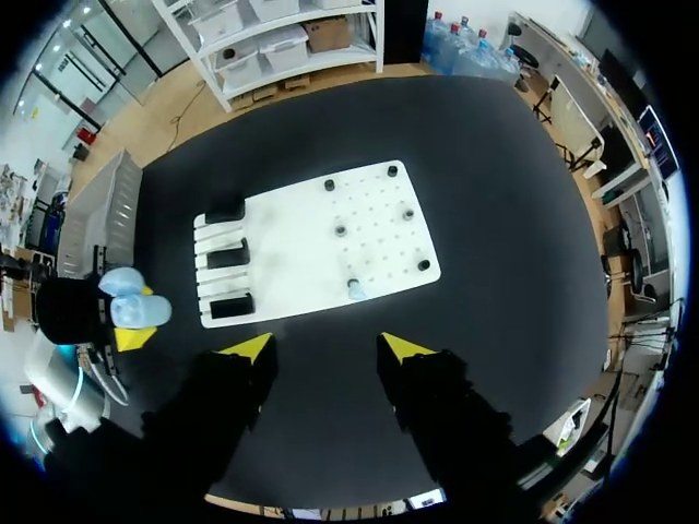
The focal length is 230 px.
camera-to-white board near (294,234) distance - 26.8 centimeters.
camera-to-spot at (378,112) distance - 30.2 centimeters.
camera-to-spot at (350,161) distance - 28.7 centimeters.
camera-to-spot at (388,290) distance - 24.4 centimeters.
